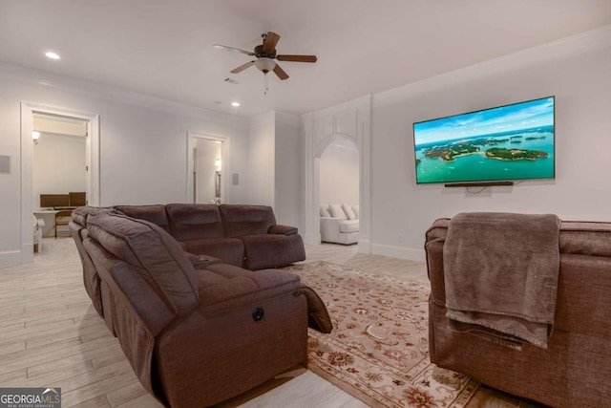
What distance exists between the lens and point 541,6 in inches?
110

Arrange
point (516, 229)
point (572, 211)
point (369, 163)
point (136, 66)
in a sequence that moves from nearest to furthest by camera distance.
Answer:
point (516, 229), point (572, 211), point (136, 66), point (369, 163)

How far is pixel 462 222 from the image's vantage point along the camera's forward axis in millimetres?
1367

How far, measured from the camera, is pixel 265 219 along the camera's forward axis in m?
4.68

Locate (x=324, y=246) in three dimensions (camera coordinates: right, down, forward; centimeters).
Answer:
(39, 89, 610)

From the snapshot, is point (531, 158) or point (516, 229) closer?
point (516, 229)

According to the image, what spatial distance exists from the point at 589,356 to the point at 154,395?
1764mm

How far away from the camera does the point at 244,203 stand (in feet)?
22.5

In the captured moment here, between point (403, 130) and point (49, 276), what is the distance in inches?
213

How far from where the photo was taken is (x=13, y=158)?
4234mm

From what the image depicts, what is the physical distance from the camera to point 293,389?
151cm

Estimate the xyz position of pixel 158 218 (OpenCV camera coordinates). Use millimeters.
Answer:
(-1911, 187, 3834)

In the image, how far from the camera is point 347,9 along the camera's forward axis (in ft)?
9.34

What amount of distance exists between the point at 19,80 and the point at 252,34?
364 centimetres

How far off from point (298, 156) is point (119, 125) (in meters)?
3.45

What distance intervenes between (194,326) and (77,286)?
3060 millimetres

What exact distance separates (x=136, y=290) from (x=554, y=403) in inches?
70.1

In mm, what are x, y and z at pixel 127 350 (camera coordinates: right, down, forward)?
(-943, 773, 1557)

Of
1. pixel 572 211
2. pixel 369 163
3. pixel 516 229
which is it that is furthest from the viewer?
pixel 369 163

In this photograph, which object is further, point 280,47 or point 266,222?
point 266,222

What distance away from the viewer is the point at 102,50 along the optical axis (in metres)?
3.68

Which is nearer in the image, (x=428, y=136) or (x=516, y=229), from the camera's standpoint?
(x=516, y=229)

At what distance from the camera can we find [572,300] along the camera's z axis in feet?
3.78
